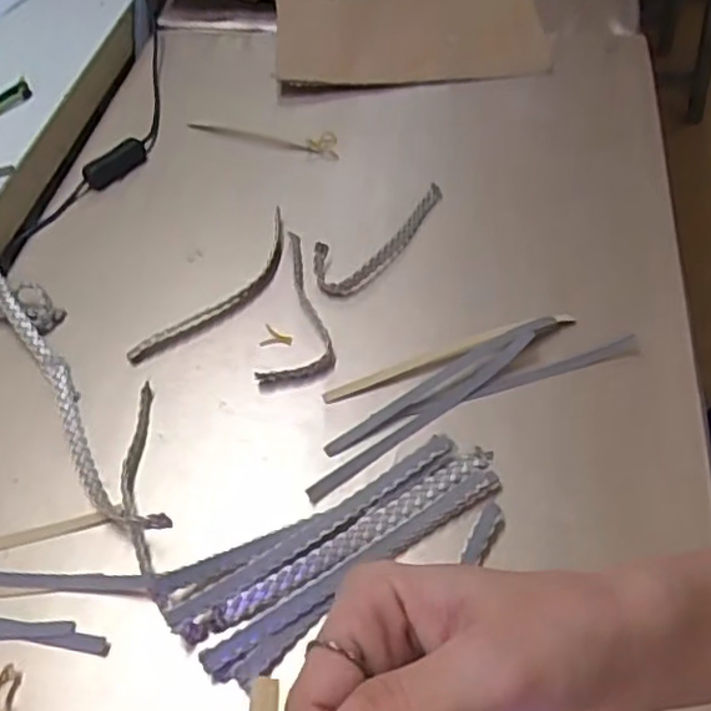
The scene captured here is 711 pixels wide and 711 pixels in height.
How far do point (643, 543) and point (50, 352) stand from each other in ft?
1.38

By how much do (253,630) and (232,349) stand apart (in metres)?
0.21

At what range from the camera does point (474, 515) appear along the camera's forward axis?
461 mm

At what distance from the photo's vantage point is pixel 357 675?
0.21m

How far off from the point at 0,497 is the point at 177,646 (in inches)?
6.28

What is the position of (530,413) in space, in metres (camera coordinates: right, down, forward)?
(0.120, 0.040, 0.522)

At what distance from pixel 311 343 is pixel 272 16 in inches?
18.50

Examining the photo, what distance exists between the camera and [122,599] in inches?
17.45

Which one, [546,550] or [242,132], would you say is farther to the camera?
[242,132]

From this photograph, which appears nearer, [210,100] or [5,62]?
[210,100]

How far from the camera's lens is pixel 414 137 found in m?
0.68

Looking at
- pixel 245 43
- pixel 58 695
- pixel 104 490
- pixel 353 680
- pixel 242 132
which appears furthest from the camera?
pixel 245 43

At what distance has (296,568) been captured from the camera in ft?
1.43

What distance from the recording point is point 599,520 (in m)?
0.46

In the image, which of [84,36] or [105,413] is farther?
[84,36]

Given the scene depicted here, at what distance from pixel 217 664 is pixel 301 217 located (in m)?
0.36

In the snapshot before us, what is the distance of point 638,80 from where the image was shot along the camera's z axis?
2.451 ft

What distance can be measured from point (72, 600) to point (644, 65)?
0.70m

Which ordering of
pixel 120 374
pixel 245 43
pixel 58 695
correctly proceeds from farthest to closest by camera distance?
pixel 245 43 → pixel 120 374 → pixel 58 695

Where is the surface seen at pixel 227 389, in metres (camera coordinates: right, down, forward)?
(-0.090, 0.024, 0.537)

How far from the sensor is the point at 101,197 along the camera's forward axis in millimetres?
686

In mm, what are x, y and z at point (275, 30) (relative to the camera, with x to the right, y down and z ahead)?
(-88, -355, 834)

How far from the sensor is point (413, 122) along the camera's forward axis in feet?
2.29
